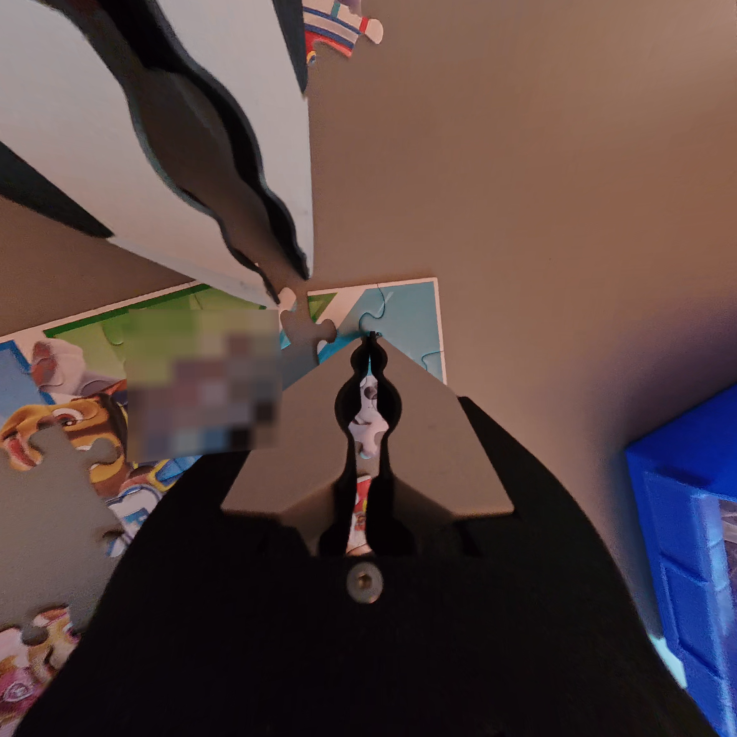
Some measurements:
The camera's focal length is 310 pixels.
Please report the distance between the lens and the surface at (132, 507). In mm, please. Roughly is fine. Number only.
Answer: 141
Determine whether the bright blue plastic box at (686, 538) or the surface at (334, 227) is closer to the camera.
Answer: surface at (334, 227)
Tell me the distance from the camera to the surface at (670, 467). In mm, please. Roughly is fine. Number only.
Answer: 176
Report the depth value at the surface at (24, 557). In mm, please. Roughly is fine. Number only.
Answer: 133
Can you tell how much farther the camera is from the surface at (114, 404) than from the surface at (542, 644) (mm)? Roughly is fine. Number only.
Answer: 91
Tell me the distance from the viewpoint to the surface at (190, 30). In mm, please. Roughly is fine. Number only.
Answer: 66
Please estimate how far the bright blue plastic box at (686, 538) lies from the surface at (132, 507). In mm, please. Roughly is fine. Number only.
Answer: 286
